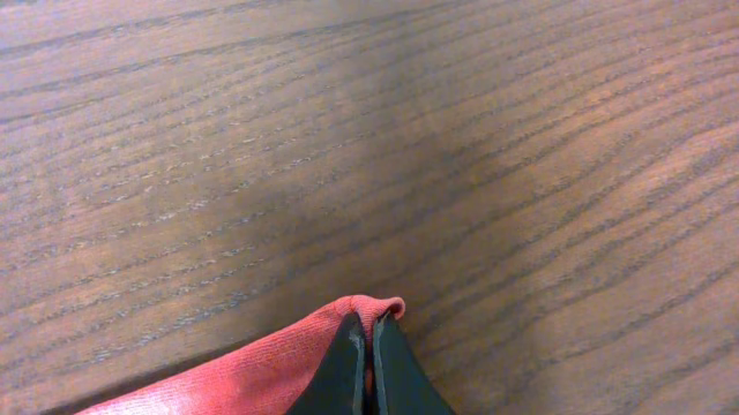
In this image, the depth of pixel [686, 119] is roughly 5 inches.
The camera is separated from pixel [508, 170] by 4 inches.
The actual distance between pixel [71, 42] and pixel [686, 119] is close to 8 inches.
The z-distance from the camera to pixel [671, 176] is 4 inches.
